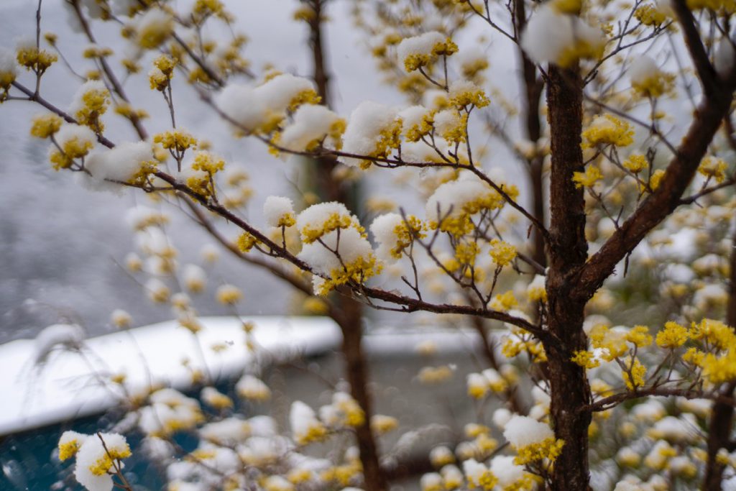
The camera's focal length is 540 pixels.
Check whether the clump of snow at pixel (261, 100) lies at a greater depth than the spot at (145, 180). Reply YES or NO.
NO

Guess how far the yellow flower cluster at pixel (350, 274) is from the lens. Use centimetres. Tell me briefly.
The camera is 27.7 cm from the yellow flower cluster at pixel (350, 274).

Estimate the camera's range to the spot at (701, 139). Use centimetres. Tell me briefly.
It's 22.7 cm away.

Let me know whether the spot at (361, 267) is farther from the camera than 50 cm. Reply YES or NO.
NO

The spot at (714, 83) closer than 9 cm to the lens? Reply YES or NO.
NO

How much is the distance from the clump of snow at pixel (261, 100) to the yellow flower cluster at pixel (350, 274) in centimetres? Tell me briefly.
Roughly 9.5 cm.

